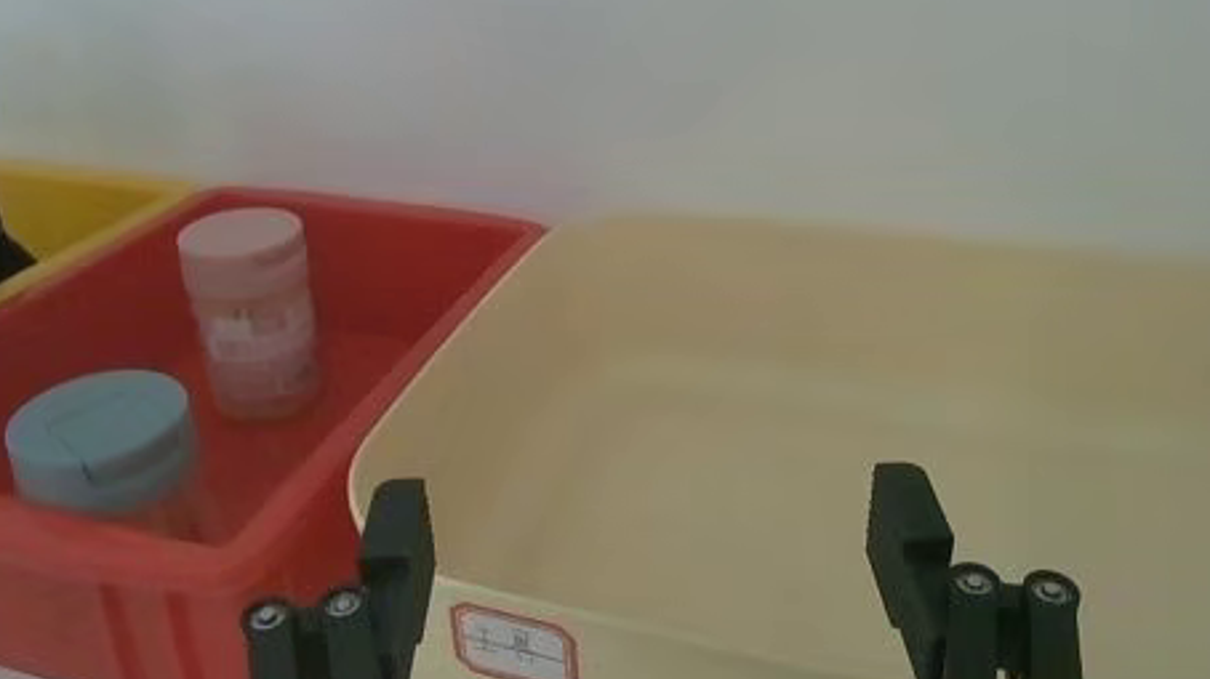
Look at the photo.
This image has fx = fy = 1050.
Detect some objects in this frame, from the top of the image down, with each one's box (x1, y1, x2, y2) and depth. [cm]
jar with pink lid: [179, 208, 320, 418]; 41.1 cm
jar with grey lid: [5, 370, 203, 541]; 29.1 cm

